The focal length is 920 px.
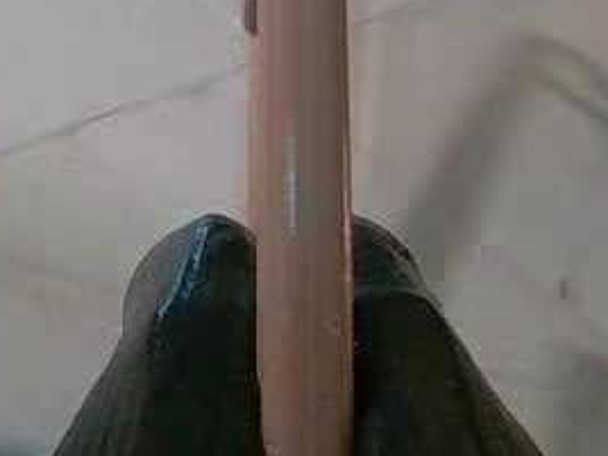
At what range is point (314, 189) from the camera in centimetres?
6.9

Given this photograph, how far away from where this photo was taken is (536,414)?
0.541ft

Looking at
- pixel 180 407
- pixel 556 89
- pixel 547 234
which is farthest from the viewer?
pixel 556 89

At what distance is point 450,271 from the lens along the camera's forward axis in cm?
18.8

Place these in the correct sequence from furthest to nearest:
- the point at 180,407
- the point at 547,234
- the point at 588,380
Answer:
1. the point at 547,234
2. the point at 588,380
3. the point at 180,407

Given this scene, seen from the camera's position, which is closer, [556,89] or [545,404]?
[545,404]

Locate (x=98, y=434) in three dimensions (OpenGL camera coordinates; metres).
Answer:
(-0.014, -0.014, -0.063)

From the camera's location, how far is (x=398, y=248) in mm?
86

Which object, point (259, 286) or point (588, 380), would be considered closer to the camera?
point (259, 286)

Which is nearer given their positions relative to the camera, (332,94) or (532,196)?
(332,94)

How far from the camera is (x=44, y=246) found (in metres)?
0.144

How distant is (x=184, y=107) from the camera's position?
19.2 cm

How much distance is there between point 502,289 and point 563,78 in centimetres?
12.0

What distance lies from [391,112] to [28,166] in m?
0.100

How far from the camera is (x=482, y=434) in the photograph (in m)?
0.064

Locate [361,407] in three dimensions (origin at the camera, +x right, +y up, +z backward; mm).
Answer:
(4, -12, -66)

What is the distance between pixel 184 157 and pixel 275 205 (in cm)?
11.1

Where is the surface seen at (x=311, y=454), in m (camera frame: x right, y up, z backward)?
(0.000, -0.015, -0.063)

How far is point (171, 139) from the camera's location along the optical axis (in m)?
0.181

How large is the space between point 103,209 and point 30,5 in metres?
0.070

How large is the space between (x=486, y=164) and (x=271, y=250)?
166mm

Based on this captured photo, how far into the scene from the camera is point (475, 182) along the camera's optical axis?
218 millimetres

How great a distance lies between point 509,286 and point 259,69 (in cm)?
12.5
